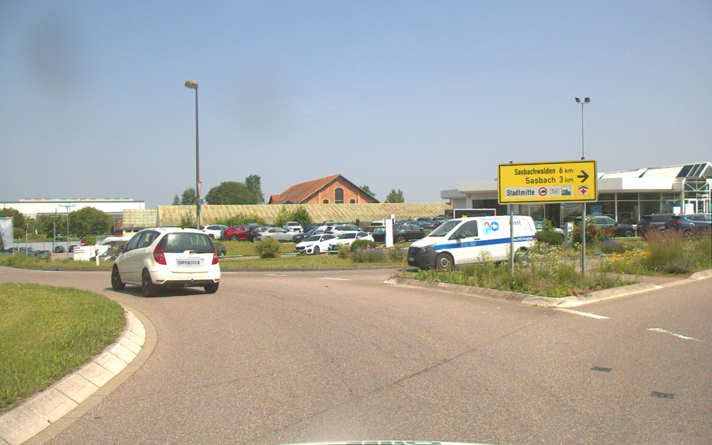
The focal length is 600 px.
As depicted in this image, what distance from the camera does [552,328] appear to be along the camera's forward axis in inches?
362

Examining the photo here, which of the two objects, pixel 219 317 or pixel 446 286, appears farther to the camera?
pixel 446 286

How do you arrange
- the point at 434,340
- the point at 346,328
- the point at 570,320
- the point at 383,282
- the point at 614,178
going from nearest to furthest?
the point at 434,340
the point at 346,328
the point at 570,320
the point at 383,282
the point at 614,178

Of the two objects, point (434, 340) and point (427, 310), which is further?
point (427, 310)

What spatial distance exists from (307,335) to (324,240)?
37146 mm

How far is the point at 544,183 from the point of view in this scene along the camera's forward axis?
49.7 ft

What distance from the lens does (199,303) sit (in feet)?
40.7

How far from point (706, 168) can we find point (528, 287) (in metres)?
51.1

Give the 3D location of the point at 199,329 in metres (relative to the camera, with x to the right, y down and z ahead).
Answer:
(-2.41, 1.57, 8.88)

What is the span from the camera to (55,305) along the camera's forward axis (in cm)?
1057

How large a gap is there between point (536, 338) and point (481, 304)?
3762mm

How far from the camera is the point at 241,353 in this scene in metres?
7.29

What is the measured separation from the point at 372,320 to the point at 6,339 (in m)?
5.22

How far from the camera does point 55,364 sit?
5712mm

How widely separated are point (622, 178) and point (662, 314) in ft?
158

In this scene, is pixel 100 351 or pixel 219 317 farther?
pixel 219 317

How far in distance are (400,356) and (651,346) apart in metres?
3.37

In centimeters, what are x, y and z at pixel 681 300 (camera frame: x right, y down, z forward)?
(660, 160, 1236)

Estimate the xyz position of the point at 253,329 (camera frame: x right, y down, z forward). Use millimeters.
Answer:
(-1629, 1582, 8960)

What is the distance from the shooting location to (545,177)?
15138 millimetres

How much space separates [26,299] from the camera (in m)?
11.9

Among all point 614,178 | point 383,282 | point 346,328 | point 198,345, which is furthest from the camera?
point 614,178

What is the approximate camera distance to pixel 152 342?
791cm
